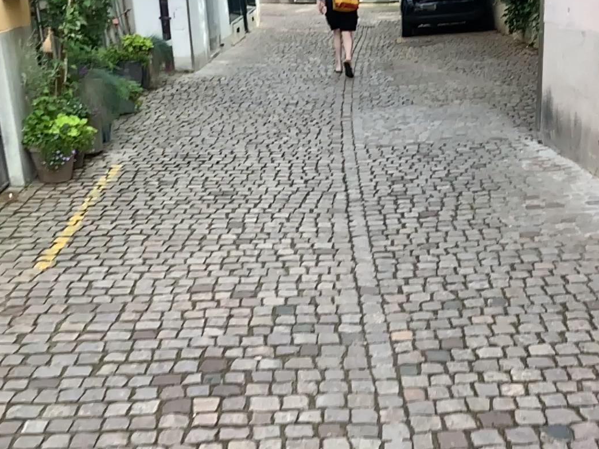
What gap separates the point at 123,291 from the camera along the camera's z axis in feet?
13.7

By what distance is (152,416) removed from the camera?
305 cm

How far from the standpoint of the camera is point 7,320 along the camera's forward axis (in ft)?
12.7

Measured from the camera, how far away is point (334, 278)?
4.22 metres

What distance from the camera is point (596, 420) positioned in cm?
284

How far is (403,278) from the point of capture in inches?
164

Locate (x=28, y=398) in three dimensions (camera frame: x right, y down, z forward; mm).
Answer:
(-926, 596, 3198)

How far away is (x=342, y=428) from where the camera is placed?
2922 millimetres

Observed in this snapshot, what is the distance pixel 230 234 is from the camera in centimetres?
491

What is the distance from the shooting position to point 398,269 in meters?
4.28
